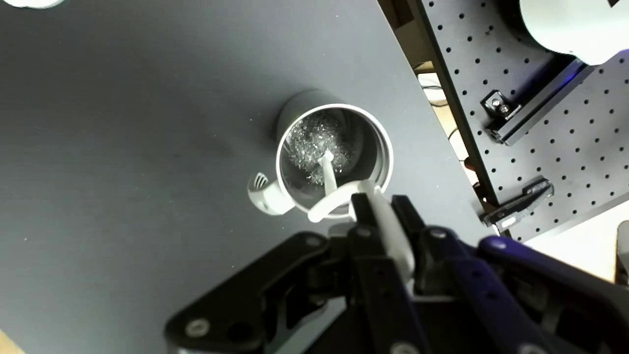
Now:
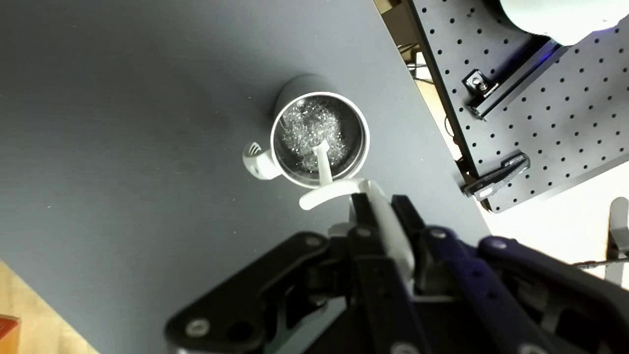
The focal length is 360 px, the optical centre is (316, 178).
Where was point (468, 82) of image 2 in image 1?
[487, 104]
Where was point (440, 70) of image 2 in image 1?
[456, 91]
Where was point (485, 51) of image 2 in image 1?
[505, 71]
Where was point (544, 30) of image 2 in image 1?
[569, 49]
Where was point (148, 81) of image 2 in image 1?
[140, 102]
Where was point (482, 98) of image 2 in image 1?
[503, 120]
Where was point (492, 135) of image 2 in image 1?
[513, 160]
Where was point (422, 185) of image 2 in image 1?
[438, 214]
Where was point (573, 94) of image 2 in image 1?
[598, 116]
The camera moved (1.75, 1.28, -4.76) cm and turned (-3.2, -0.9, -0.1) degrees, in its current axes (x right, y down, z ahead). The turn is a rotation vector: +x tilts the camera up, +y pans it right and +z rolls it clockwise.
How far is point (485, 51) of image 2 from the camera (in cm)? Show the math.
Same point in image 1: (505, 71)
Lens distortion: small
Corrected for the turn = (505, 71) rotated by (3.2, 0.9, 0.1) degrees = (516, 48)
Shift in x = 516 - 485 = 31 px
Pixels from centre = 516 - 316 = 200 px
Depth = (focal length * move right - pixels from centre * move ahead) / shift = (360 * 1.75 - 200 * (-4.76)) / 31 = (630 - (-952)) / 31 = 1582 / 31 = 51.0 cm
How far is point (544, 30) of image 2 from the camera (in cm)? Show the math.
Same point in image 1: (569, 49)
Lens distortion: small
Corrected for the turn = (569, 49) rotated by (3.2, 0.9, 0.1) degrees = (584, 25)
Shift in x = 584 - 544 = 40 px
Pixels from centre = 584 - 316 = 268 px
Depth = (focal length * move right - pixels from centre * move ahead) / shift = (360 * 1.75 - 268 * (-4.76)) / 40 = (630 - (-1275.68)) / 40 = 1905.68 / 40 = 47.6 cm
